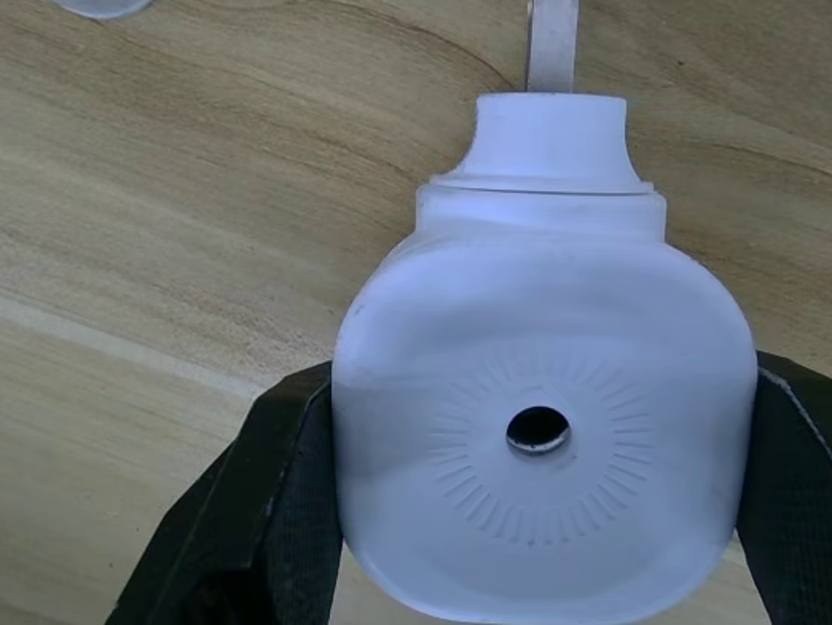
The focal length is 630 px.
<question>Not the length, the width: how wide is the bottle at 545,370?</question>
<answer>Side to side, the width of the bottle at 545,370 is about 0.055 metres.</answer>
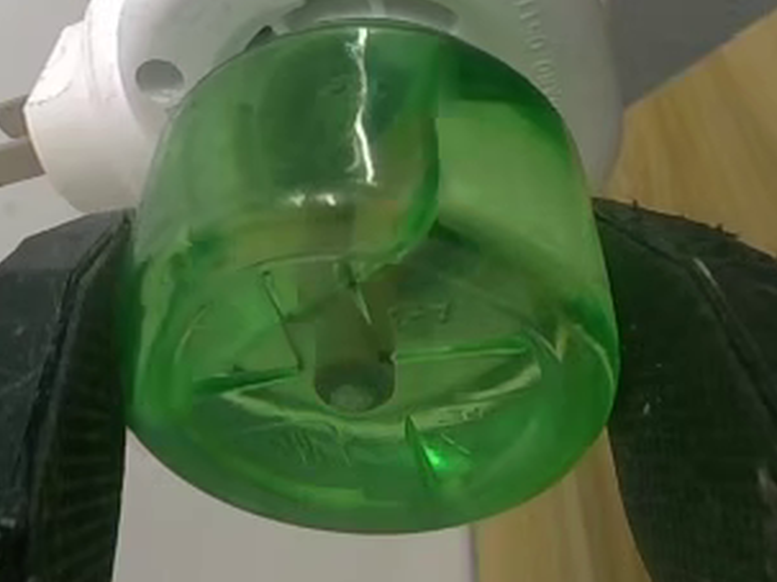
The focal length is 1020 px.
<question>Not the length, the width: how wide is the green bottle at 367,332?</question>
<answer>Side to side, the width of the green bottle at 367,332 is about 0.038 metres.</answer>
